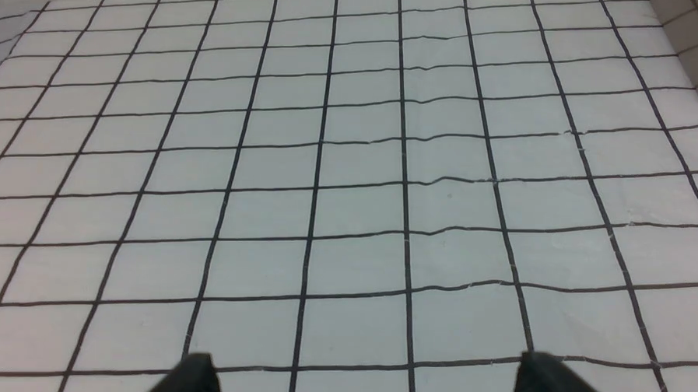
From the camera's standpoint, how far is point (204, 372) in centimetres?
10.3

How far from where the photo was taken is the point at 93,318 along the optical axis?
0.30 metres

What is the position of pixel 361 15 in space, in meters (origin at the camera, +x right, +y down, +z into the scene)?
(0.009, -0.128, 0.506)

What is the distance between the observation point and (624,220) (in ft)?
1.07

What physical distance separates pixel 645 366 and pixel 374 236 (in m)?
0.13

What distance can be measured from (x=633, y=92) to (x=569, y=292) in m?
0.17

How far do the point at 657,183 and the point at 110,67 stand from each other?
34.0 centimetres

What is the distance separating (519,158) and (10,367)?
0.26m

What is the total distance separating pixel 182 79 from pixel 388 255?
209 millimetres

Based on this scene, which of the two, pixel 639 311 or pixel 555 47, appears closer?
pixel 639 311

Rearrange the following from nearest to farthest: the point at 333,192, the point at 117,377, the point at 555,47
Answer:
the point at 117,377 < the point at 333,192 < the point at 555,47

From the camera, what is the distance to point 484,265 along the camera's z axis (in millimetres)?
308

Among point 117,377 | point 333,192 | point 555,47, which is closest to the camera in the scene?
point 117,377

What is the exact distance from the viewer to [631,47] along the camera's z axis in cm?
45.0

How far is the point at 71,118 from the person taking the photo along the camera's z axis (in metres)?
0.42

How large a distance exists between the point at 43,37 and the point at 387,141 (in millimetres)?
278

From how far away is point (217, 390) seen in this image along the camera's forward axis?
0.11 meters

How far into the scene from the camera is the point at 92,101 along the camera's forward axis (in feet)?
1.43

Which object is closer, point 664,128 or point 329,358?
point 329,358

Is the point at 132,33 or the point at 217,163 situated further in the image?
the point at 132,33

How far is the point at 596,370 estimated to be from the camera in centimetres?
26.1

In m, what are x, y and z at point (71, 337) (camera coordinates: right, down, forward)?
(-0.114, 0.059, 0.289)

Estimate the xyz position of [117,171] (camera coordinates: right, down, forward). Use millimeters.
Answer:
(-124, -13, 380)
